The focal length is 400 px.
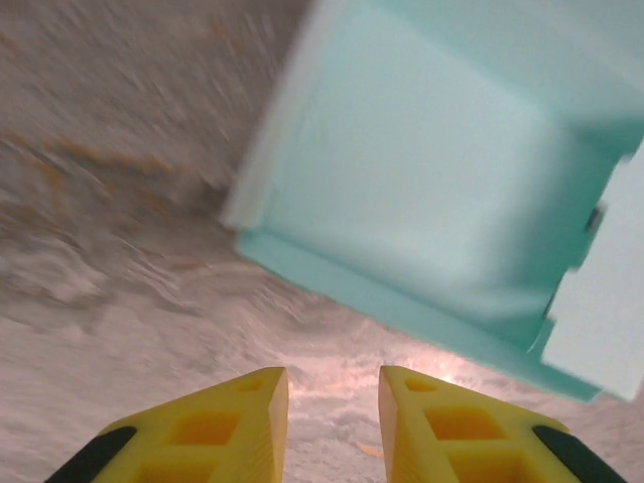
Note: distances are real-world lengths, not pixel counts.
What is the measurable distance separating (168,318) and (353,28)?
0.130 metres

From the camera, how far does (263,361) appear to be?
160 millimetres

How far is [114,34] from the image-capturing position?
134 millimetres

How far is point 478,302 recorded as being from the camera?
17.5cm

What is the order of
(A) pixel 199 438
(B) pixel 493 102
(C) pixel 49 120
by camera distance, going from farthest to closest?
(B) pixel 493 102 > (C) pixel 49 120 > (A) pixel 199 438

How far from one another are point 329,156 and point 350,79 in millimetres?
31

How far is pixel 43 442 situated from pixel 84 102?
125 mm

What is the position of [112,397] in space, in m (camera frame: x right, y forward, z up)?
(-0.080, 0.150, -0.059)

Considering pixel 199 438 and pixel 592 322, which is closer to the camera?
pixel 199 438

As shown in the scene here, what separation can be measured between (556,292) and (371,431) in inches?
3.79

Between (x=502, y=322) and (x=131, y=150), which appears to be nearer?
(x=131, y=150)

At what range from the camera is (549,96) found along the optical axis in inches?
6.60

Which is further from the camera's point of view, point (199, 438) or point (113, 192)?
point (113, 192)

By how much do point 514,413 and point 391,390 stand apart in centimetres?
2.1

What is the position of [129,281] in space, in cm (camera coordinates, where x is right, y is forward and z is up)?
(-7.1, 14.6, -1.5)

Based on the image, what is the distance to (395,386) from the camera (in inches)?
3.02

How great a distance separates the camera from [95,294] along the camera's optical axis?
14.4 cm

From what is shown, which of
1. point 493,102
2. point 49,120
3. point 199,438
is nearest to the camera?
point 199,438

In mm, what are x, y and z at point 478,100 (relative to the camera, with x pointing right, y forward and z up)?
(65, 162, 58)

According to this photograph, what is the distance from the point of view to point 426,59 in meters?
0.156

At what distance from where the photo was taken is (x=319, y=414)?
6.59 inches

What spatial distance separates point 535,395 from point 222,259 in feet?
0.527

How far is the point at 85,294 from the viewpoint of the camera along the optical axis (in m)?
0.143
